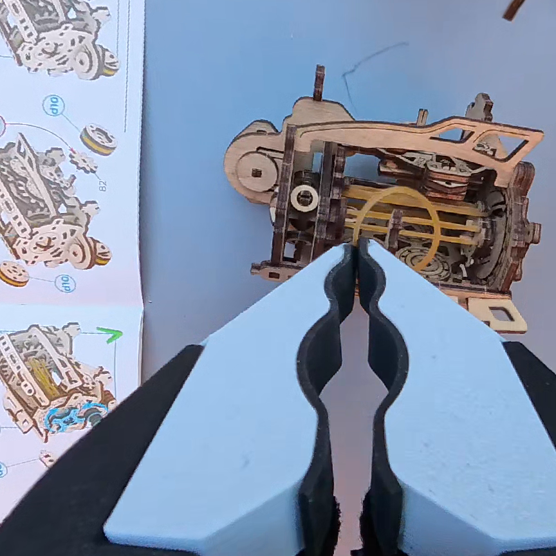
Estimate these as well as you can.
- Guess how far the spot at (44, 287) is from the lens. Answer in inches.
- 9.0 in or so.
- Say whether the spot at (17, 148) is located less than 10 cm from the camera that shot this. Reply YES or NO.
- NO
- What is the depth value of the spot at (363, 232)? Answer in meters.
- Looks like 0.167 m.
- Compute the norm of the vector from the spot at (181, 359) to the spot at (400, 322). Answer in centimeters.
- I'd say 4.1 cm.
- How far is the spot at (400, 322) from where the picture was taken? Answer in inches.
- Somewhere near 3.9 in.
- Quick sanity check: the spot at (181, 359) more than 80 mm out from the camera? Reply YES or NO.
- YES
